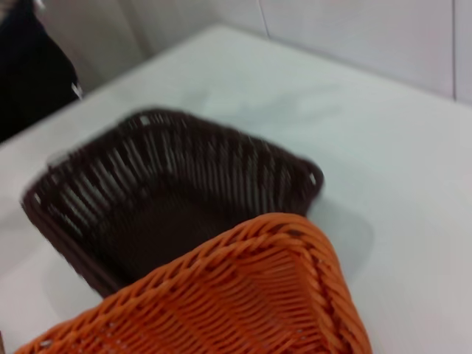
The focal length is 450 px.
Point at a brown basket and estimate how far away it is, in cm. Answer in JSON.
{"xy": [169, 180], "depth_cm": 57.8}
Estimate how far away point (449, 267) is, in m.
0.419
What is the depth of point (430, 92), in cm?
61.2
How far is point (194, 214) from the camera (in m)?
0.537
